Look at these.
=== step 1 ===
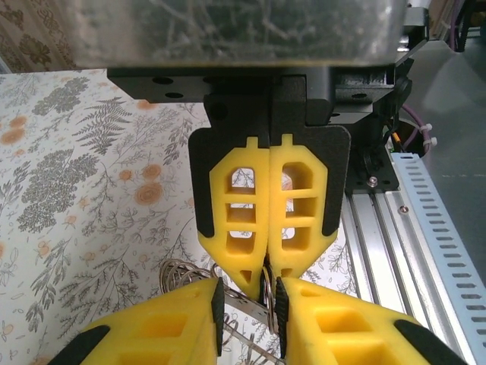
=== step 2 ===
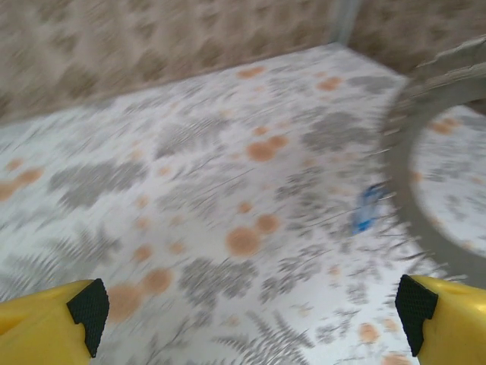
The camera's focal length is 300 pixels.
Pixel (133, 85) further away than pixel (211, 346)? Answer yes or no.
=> Yes.
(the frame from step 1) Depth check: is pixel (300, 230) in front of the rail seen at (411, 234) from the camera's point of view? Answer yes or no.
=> Yes.
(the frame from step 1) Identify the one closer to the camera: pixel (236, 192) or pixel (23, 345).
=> Pixel (236, 192), it seems.
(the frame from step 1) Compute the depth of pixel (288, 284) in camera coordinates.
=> I'd estimate 8.5cm.
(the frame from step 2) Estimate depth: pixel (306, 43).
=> 83.6cm from the camera.
